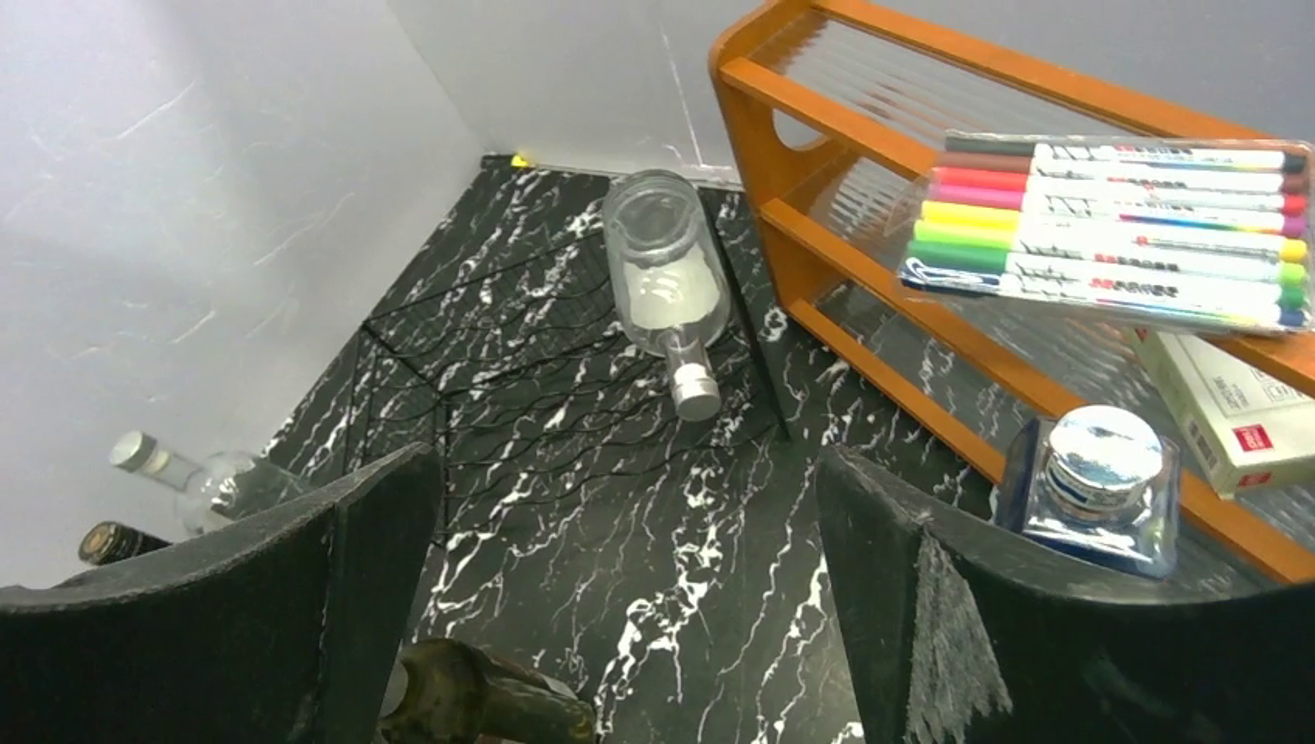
> Which way, left or right in the image, would the labelled bottle near <669, 279> be shoved if the blue bottle near <1094, 468> were pushed straight into it?
left
> Which of the dark bottle near <476, 698> or the blue bottle near <1094, 468> would a wiper moving upward from the image's bottom border reach sooner?
the dark bottle
> If the photo is trimmed a little at a time from the top, which of the blue bottle near <1094, 468> or the labelled bottle near <669, 279> gets cut off first?
the labelled bottle
> Imagine walking toward the camera from a point far beyond both objects along its line of sight. Which would you reach first, the blue bottle near <1094, 468> or the labelled bottle near <669, 279>?
the labelled bottle
> In top-left-origin pixel coordinates, would checking whether the y of the dark bottle near <476, 698> exceeds the y of the labelled bottle near <669, 279> return true?
yes
> If the image were rotated 90 degrees clockwise, would the labelled bottle near <669, 279> be below or above the blue bottle near <1094, 468>?
above
